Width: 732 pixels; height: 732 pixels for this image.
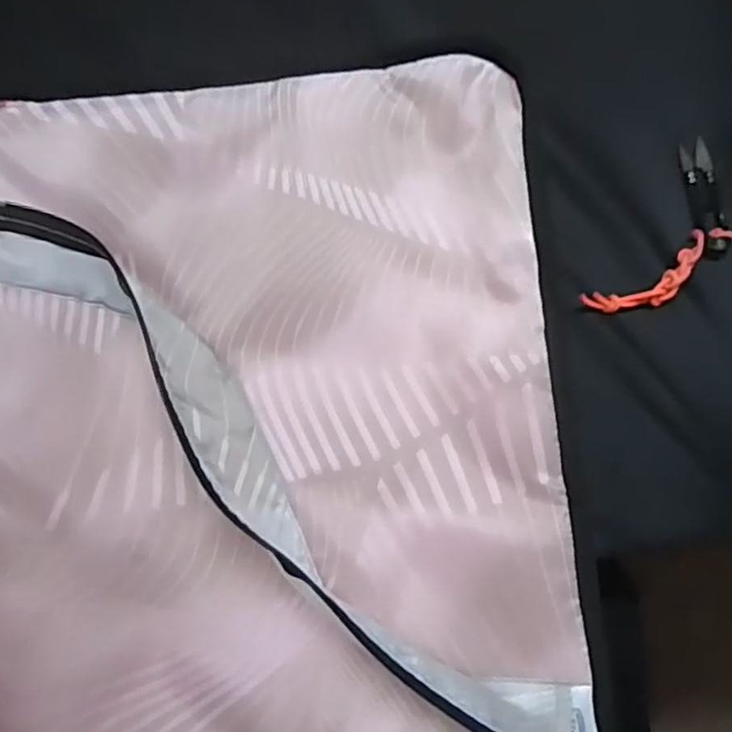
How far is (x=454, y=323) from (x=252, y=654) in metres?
0.229

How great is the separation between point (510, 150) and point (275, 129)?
0.466 feet

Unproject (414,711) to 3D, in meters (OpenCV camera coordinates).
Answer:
(0.029, 0.200, 0.357)

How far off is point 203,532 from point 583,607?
227 mm

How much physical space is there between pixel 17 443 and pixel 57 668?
0.127 meters

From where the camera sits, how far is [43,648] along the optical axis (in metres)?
0.352

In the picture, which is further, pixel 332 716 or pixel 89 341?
pixel 89 341

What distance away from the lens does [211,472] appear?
0.376m

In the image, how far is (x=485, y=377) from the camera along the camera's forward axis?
384mm

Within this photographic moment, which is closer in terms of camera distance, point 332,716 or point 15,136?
point 332,716

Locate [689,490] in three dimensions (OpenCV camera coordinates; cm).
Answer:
(20.6, 8.0, 39.7)

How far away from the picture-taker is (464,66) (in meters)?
0.401

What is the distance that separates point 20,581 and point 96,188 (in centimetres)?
23.4

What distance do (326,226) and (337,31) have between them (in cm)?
31.0

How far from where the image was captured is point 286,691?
1.178ft

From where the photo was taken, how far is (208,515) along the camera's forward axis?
393 millimetres

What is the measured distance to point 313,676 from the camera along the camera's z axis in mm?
361

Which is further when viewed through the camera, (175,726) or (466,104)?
(466,104)

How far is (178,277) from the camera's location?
0.421 meters

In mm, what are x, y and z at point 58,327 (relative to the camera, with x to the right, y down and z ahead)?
(-181, -20, 402)

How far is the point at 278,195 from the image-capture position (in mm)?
412
